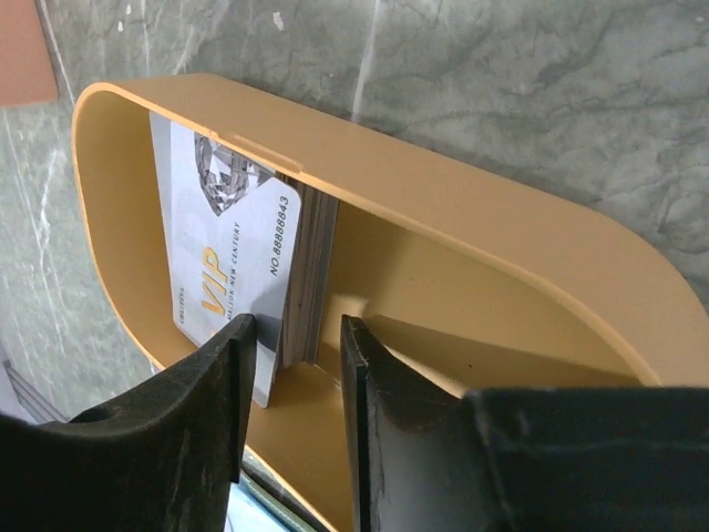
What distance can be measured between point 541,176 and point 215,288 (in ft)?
0.33

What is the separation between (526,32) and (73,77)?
22.3cm

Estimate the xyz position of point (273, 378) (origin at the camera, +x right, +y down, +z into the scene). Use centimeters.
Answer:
(-2.7, 3.7, 15.6)

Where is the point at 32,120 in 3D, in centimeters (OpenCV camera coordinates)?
(-20.1, -9.1, 28.3)

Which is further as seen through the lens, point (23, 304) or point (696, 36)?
point (23, 304)

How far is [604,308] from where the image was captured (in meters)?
0.07

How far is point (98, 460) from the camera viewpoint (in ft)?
0.14

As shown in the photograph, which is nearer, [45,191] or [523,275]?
[523,275]

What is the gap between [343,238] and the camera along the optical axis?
148 millimetres

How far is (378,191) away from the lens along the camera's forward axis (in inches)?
3.51

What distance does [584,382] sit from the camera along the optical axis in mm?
119

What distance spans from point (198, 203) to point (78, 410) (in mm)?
452

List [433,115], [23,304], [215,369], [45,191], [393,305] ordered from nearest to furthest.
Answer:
1. [215,369]
2. [433,115]
3. [393,305]
4. [45,191]
5. [23,304]

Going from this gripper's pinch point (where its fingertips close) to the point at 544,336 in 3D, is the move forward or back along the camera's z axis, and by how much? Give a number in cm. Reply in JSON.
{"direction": "back", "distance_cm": 2.8}

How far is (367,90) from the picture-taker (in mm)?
129

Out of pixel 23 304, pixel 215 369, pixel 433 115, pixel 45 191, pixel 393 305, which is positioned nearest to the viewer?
pixel 215 369

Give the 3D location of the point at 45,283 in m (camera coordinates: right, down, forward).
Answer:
(-0.265, 0.015, 0.391)

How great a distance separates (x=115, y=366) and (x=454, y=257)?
0.31 m

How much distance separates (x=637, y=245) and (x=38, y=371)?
646mm

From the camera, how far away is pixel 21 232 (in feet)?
1.27

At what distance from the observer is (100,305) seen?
0.32 meters

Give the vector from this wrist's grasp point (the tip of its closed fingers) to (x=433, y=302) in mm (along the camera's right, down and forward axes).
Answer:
(39, -8, -11)

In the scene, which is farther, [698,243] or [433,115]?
[433,115]

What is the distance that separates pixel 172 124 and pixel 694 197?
12.7 cm

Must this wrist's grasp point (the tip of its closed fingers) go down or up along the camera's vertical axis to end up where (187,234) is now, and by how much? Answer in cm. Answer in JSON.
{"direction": "up", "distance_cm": 2.8}

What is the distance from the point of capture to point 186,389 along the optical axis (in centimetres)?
8.3

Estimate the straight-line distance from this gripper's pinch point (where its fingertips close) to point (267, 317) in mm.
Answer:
11
